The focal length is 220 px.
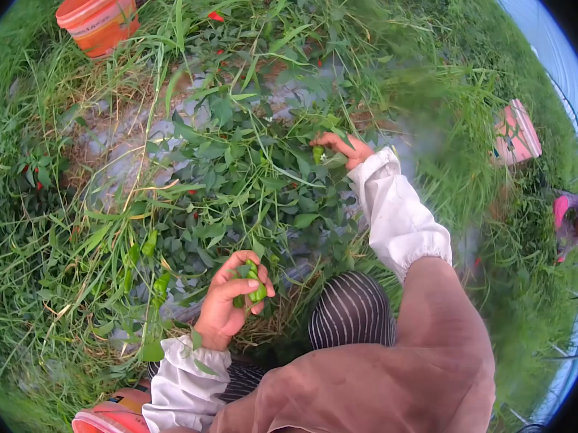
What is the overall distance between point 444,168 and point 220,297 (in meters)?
0.80

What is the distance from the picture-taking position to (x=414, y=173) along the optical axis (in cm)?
67.5

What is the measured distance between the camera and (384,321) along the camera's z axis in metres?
0.30

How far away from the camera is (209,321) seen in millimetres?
283

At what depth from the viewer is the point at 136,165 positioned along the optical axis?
524 millimetres

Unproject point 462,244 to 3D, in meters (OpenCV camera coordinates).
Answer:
(0.749, 0.117, 0.734)

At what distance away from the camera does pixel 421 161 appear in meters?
0.67

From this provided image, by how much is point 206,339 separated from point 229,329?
0.04 meters

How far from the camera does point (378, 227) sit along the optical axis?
0.39m

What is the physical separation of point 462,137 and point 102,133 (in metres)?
1.27

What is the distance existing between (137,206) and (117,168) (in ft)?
0.92

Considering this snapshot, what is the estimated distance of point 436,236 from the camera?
0.954 feet

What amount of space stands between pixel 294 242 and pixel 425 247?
33.7cm

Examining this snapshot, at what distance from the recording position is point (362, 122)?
0.67 meters

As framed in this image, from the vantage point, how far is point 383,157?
380 millimetres

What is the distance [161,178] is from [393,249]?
0.59 metres

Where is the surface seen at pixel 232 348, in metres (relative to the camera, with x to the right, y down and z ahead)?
(-0.171, 0.415, 0.593)

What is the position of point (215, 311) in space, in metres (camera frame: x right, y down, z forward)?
(-0.102, 0.134, 0.279)
